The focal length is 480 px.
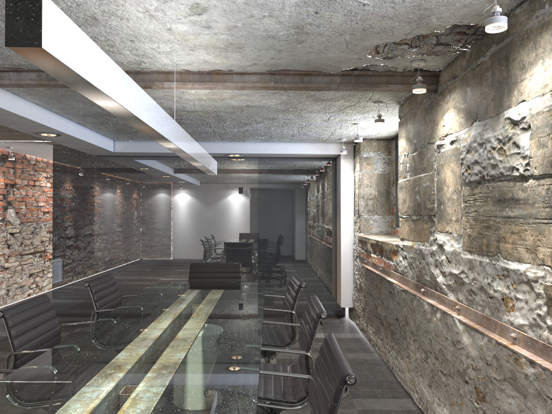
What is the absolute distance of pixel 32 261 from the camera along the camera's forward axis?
553cm

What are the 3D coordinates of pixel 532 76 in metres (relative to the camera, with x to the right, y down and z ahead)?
(0.98, -0.50, 1.83)

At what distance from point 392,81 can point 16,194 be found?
424cm

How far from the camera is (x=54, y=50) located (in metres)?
1.01

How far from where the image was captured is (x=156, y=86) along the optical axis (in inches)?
113

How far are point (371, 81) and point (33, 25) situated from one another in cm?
226

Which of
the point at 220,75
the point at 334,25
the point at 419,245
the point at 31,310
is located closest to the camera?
the point at 334,25

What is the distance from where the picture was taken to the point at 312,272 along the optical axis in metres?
6.05

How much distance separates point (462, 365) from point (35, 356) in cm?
218

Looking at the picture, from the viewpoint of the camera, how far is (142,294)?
3468mm

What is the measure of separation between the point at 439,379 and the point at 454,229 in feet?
2.98

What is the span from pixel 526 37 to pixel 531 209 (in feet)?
2.21

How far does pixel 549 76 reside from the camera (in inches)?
67.5

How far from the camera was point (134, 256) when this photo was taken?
6.05 m

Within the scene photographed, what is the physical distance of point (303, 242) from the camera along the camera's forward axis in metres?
6.05

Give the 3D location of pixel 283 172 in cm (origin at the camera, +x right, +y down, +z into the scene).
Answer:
(9, -43, 606)

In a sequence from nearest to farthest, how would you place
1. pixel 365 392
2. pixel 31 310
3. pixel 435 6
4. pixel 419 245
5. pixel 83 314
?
pixel 435 6, pixel 31 310, pixel 419 245, pixel 365 392, pixel 83 314

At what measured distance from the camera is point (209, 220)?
19.9ft

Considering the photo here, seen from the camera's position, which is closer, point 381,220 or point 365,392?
point 365,392

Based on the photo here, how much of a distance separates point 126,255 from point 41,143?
1.69m

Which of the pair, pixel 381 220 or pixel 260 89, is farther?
pixel 381 220

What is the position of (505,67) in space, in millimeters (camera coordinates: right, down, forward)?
(977, -593, 2035)

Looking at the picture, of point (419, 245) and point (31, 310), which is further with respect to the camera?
point (419, 245)
